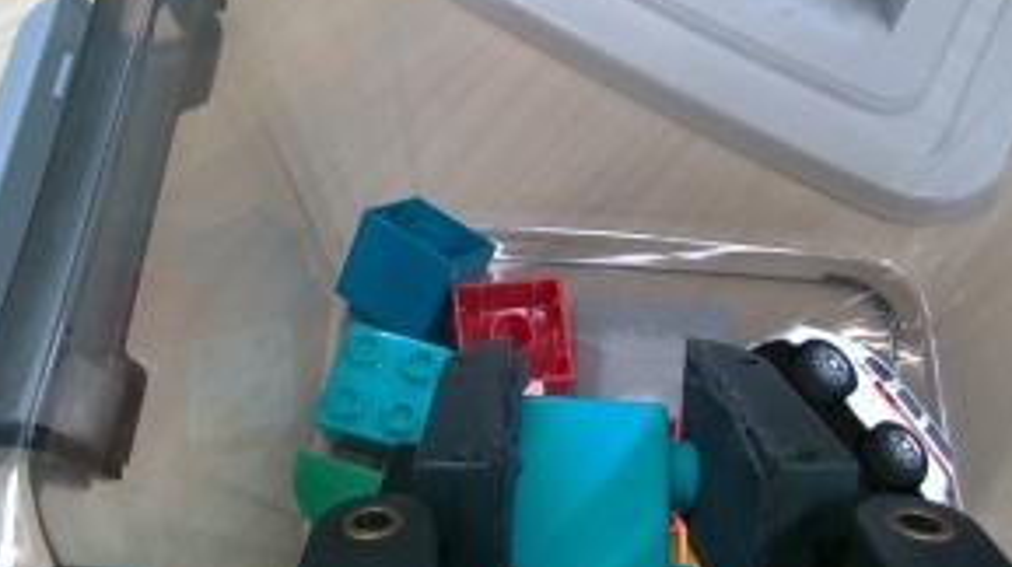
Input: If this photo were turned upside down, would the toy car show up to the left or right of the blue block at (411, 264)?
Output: Left.
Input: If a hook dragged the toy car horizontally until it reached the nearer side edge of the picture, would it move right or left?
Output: Right.
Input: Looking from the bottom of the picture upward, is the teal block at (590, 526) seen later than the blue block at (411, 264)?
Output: No.
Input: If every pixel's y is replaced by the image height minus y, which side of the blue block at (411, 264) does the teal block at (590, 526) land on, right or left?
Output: Right.
